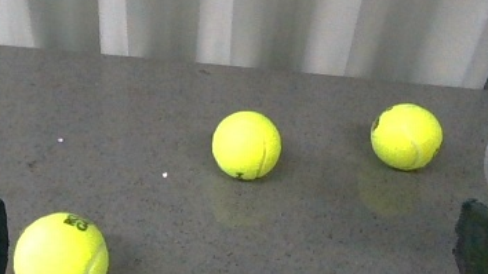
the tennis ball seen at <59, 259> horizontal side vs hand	left
